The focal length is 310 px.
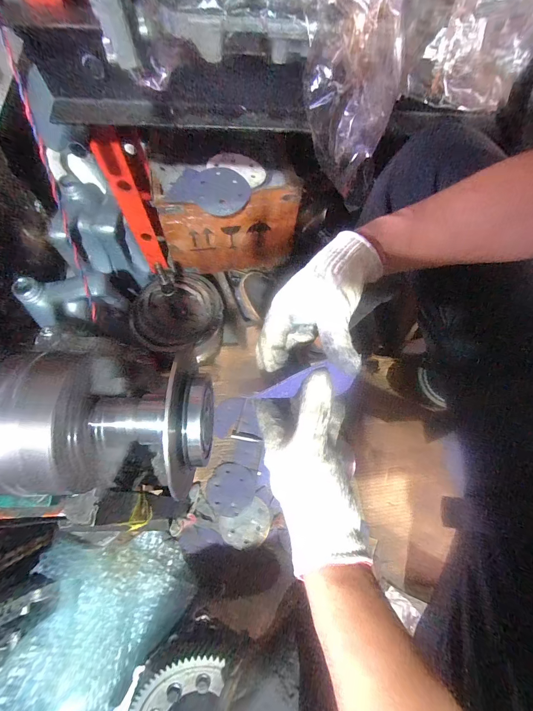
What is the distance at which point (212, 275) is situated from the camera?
0.793 metres

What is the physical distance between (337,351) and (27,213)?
29.79 inches

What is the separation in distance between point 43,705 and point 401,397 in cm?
99.4

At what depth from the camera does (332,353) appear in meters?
0.267

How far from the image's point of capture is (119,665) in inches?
22.71

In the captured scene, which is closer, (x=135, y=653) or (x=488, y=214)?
(x=488, y=214)

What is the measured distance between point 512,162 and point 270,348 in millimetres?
277

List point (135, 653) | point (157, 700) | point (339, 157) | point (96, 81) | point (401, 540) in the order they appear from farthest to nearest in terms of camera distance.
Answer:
1. point (401, 540)
2. point (135, 653)
3. point (157, 700)
4. point (96, 81)
5. point (339, 157)

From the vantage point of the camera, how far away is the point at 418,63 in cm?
29.4

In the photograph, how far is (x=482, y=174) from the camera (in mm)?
289

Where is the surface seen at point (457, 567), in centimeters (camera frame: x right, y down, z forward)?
(19.5, 21.7, 31.6)

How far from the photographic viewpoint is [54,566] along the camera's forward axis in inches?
23.17

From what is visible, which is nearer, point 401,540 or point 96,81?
point 96,81

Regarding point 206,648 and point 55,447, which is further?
point 206,648

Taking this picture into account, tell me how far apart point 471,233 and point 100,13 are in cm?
37.8

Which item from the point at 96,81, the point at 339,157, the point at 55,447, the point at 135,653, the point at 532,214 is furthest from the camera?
the point at 135,653

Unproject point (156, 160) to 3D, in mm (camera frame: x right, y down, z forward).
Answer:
(-222, -395, 625)

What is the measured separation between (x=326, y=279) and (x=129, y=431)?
22.5 centimetres

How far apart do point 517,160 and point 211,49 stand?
29.5 cm

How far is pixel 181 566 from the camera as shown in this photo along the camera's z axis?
69.9 cm

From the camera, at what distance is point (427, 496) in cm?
76.7

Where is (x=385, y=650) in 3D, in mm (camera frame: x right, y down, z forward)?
(74, 183, 191)

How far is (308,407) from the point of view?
25.3 centimetres
